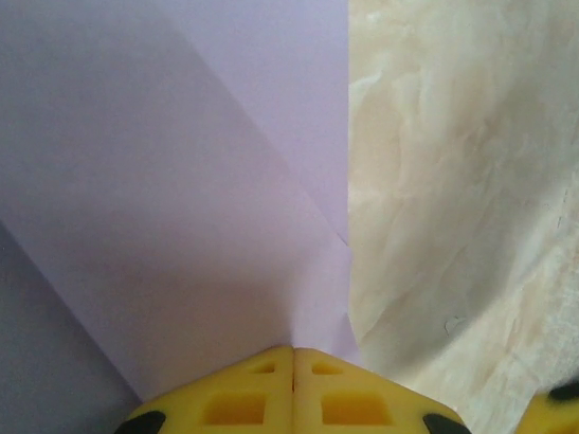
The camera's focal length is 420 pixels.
Say how far the spot at [345, 212] is from the spot at [203, 16]. [inches] Round it.
2 inches
Next, the distance between the spot at [396, 173] and the spot at [193, 358]. [inches] Round it.
3 inches
Can you tell if the spot at [193, 358] is closer to the camera than the spot at [396, 173]?
Yes
Estimate the distance from the camera to the spot at [395, 188]. [inches] Round it.
4 inches
Is the spot at [185, 291] in excess of 6.1 inches from the lens?
No
